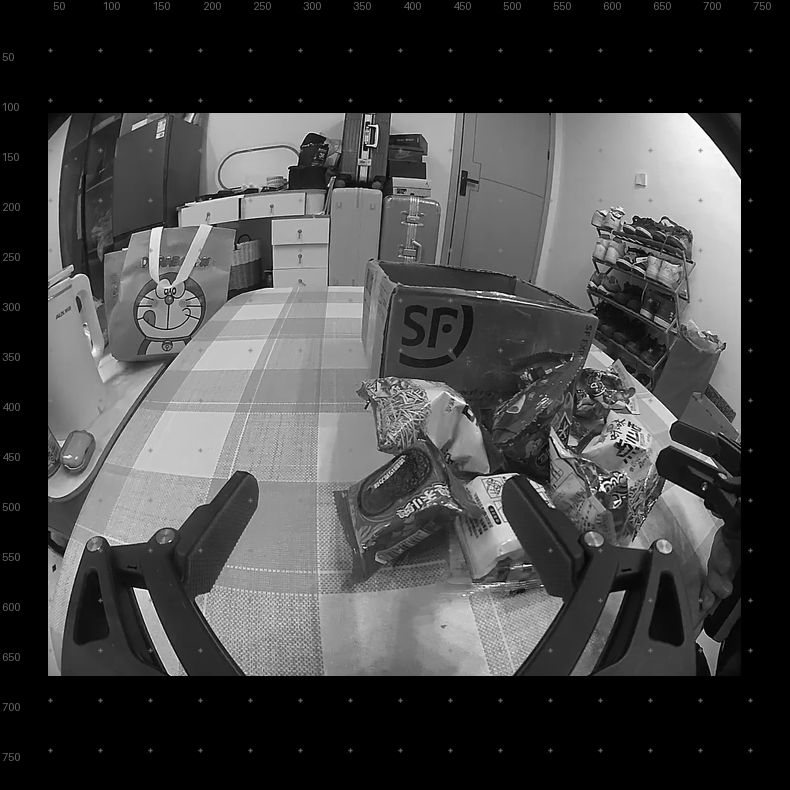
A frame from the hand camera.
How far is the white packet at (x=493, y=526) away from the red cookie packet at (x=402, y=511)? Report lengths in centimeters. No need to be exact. Just about 4 cm.
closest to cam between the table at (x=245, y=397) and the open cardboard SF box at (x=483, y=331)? The open cardboard SF box.
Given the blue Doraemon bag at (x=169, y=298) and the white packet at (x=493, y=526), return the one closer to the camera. Pretty sure it's the white packet.
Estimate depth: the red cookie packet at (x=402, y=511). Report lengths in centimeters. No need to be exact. Maybe 12 cm.
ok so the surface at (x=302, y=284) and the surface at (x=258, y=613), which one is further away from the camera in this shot The surface at (x=302, y=284), it's more distant.
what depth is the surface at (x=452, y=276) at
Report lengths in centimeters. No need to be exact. Looks like 33 cm.
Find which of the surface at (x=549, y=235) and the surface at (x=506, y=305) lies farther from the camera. The surface at (x=549, y=235) is farther.
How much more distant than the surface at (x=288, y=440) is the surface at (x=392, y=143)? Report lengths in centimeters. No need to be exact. By about 113 cm.
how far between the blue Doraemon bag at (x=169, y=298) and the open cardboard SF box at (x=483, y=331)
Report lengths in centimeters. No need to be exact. 50 cm or so.
